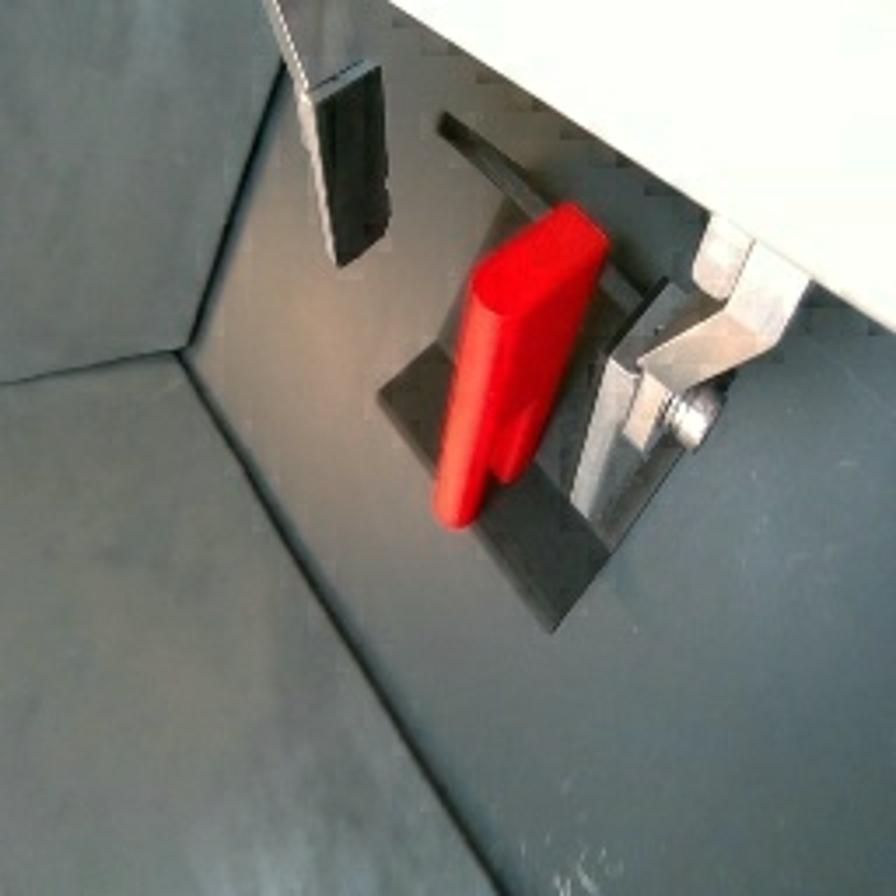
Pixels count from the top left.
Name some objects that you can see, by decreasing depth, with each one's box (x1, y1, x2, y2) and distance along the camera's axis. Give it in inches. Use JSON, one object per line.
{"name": "black flat plate", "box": [378, 343, 609, 630], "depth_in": 9.8}
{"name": "red plastic block", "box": [434, 203, 609, 528], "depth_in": 6.5}

